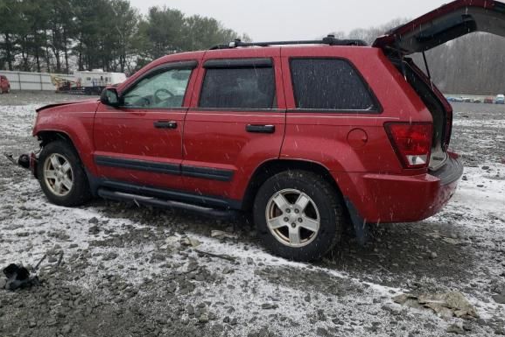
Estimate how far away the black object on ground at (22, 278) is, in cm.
302.9
